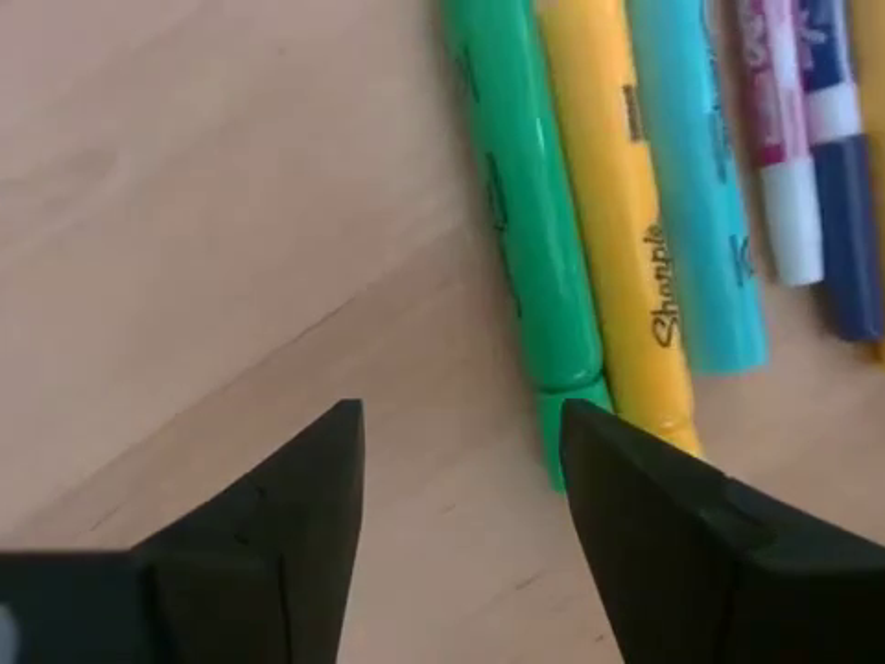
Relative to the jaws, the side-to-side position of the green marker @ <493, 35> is 1.0 centimeters to the right.
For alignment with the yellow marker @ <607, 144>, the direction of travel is right.
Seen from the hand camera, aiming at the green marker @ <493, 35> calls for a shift up.
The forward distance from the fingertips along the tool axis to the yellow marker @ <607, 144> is 3.7 centimeters.
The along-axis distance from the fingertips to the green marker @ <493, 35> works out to 4.2 centimeters.
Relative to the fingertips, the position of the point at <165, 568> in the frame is lower.
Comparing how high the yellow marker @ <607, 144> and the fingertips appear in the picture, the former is higher.
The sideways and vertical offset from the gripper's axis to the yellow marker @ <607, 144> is 3.5 centimeters to the right and 4.8 centimeters up.
